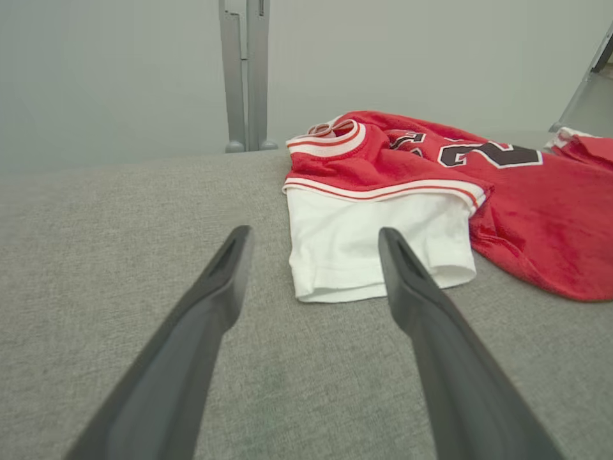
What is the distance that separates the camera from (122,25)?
46.4cm

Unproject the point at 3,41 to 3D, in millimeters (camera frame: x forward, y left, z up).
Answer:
(424, 449, 279)

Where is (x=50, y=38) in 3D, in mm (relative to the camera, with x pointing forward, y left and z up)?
(442, 389, 290)

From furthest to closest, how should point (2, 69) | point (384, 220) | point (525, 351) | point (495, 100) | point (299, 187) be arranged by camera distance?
point (495, 100)
point (2, 69)
point (299, 187)
point (384, 220)
point (525, 351)

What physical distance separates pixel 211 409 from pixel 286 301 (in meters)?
0.067

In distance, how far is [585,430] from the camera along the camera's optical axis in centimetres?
14.9

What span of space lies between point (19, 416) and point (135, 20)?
1.806 ft

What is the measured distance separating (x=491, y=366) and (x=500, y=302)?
0.543 ft

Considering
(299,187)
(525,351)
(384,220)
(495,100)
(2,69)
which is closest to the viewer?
(525,351)

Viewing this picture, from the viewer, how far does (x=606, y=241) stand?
0.690ft

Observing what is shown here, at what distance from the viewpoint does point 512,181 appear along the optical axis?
244mm

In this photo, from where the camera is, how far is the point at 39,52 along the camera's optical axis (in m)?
0.448

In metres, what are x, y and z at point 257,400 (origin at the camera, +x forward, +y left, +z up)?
(0.145, 0.023, -0.079)

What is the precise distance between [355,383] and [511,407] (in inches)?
4.32

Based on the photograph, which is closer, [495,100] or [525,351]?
[525,351]

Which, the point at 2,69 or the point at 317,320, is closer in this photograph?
the point at 317,320

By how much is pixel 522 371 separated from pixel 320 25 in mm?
604

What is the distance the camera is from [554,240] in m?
0.223

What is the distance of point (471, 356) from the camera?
0.210 feet

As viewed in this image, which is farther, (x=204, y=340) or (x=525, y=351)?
(x=525, y=351)

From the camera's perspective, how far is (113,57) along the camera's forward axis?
0.487 meters

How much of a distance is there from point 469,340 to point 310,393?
10.4cm

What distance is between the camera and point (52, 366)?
0.481 ft
